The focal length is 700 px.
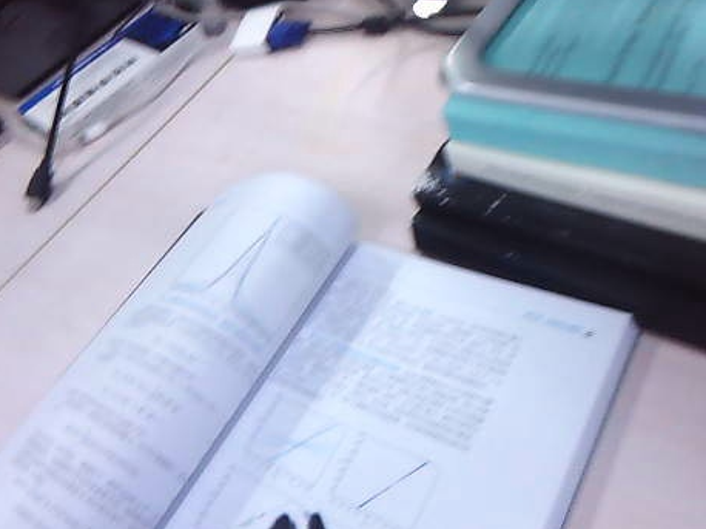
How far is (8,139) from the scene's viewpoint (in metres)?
0.746

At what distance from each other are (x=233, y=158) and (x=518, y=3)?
0.274 m

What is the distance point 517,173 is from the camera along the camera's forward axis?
0.400 meters

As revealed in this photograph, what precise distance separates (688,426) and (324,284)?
0.224m

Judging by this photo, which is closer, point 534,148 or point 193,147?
point 534,148

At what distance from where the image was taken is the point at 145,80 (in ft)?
2.339

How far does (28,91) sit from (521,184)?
60.0 centimetres

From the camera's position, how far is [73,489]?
14.04 inches

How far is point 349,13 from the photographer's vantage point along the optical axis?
690 mm

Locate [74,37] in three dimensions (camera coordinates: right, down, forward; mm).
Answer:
(-315, -257, 801)

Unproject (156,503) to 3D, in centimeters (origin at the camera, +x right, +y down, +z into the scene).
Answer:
(-10.1, 12.3, 36.7)

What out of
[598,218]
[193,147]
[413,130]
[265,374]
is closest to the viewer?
[598,218]

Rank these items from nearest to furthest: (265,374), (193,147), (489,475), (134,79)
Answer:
(489,475) → (265,374) → (193,147) → (134,79)

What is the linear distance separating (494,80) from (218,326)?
20.8 centimetres

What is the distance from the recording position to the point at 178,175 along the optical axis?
0.612 m

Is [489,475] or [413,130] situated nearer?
[489,475]

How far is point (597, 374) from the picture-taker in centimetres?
35.9

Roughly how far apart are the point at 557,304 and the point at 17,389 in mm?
375

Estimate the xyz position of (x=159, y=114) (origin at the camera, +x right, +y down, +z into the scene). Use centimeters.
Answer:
(-18.8, -14.5, 68.4)

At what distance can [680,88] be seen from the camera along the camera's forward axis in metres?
0.351

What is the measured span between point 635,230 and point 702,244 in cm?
3.3

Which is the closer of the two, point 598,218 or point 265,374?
point 598,218

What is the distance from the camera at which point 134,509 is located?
36.0 cm
